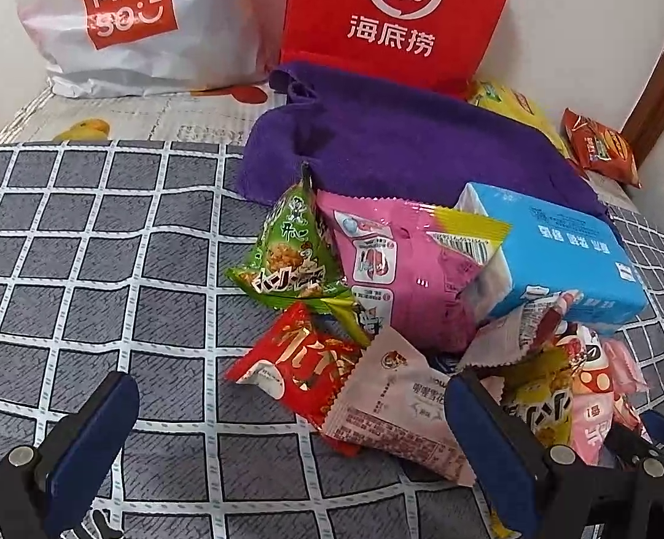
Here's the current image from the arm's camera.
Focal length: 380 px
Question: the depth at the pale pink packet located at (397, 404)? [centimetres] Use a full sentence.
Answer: In camera coordinates, the pale pink packet located at (397, 404) has a depth of 15.3 cm.

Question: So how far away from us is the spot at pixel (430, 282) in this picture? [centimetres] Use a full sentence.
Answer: Measured from the camera, the spot at pixel (430, 282) is 16.6 cm away.

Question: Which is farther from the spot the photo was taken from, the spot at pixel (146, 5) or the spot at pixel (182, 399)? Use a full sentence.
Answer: Looking at the spot at pixel (146, 5) and the spot at pixel (182, 399), the one further back is the spot at pixel (146, 5).

